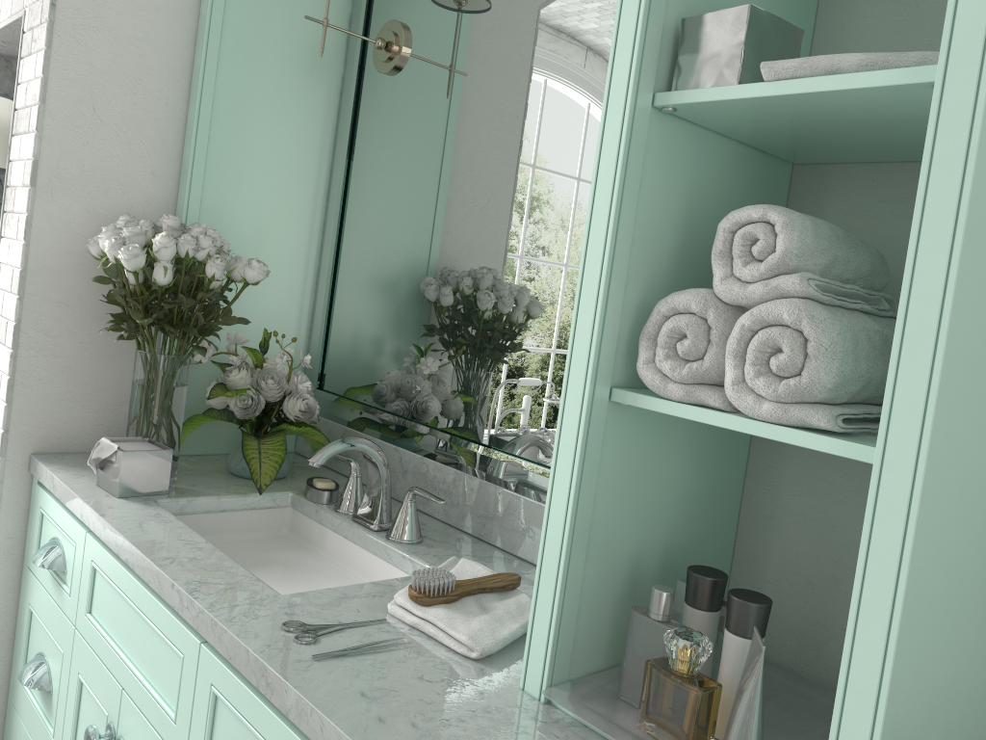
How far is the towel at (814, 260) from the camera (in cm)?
116.3
